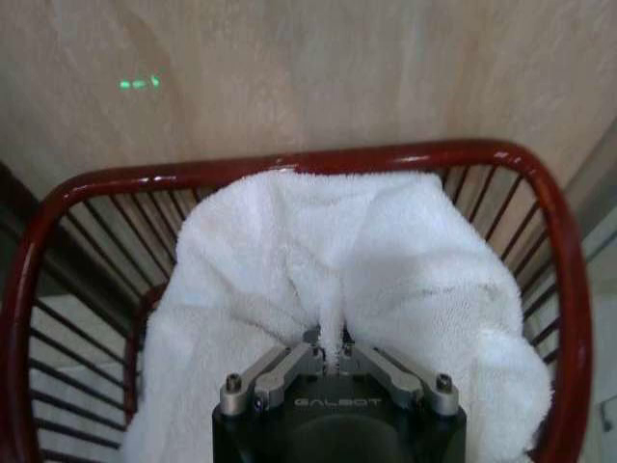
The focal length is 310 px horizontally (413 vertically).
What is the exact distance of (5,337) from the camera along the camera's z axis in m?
0.201

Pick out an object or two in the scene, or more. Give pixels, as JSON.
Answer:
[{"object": "hamper", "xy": [289, 163]}, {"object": "white towel", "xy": [357, 280]}]

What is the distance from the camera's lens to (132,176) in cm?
24.5

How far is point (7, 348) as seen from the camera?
0.655ft
